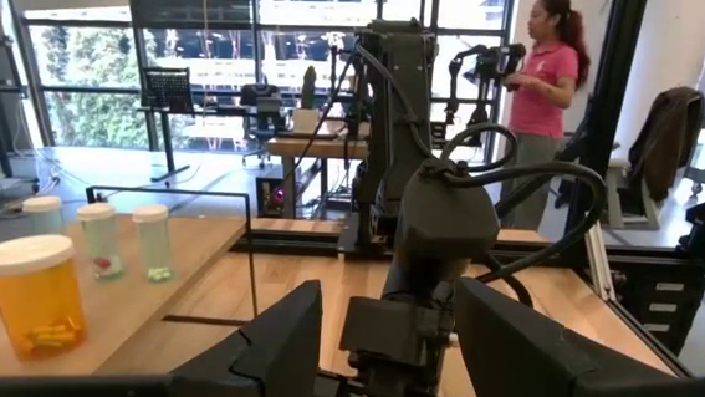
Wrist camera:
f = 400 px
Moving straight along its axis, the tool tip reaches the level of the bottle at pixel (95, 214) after 20.6 cm.
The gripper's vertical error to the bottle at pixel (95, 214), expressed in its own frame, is 4.5 cm down.
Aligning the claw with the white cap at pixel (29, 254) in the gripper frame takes 19.6 cm left and 3.8 cm down.
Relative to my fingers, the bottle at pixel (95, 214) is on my left.
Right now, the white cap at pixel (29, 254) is 23.0 cm from the gripper tips.
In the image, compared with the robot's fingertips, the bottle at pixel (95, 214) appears higher.
